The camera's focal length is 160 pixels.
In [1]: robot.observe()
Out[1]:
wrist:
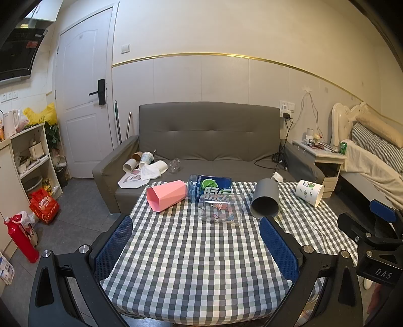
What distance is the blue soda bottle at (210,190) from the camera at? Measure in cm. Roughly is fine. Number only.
37

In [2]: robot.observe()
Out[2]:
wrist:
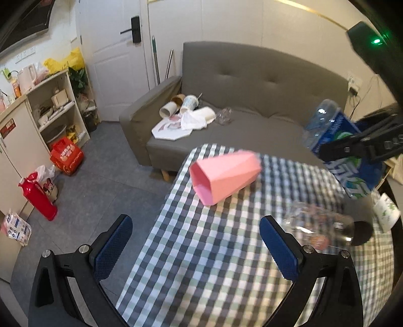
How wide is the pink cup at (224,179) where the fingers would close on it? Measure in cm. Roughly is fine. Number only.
6

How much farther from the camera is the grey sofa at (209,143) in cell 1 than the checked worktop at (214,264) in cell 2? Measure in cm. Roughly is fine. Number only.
100

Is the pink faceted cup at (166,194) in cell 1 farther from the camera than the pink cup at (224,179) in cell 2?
yes

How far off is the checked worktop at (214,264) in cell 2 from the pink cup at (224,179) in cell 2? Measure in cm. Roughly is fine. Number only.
11

